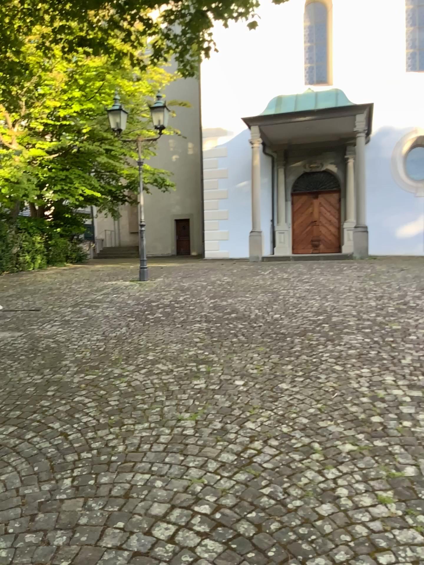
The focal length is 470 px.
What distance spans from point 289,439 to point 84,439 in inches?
46.2

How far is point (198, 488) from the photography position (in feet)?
7.07

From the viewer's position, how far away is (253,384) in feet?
11.4

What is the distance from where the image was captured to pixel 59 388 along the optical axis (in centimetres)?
359

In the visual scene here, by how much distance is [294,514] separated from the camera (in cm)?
192

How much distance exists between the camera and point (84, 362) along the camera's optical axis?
4.26 metres

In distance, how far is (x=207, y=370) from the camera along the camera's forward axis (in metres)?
3.85

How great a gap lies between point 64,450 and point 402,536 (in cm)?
174

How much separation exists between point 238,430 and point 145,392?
941 mm

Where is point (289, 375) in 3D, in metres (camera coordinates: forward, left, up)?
(3.62, -0.60, -0.76)

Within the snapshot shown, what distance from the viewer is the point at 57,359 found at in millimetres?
4367

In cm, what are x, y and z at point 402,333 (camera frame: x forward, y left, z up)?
(448, -182, -54)

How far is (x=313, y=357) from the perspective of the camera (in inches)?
159

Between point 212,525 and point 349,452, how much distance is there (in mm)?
875

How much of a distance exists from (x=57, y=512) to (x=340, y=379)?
216cm

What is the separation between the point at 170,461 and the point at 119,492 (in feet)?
1.07

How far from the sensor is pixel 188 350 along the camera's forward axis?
4477mm

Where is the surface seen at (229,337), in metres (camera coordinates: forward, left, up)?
(4.93, -0.20, -0.65)
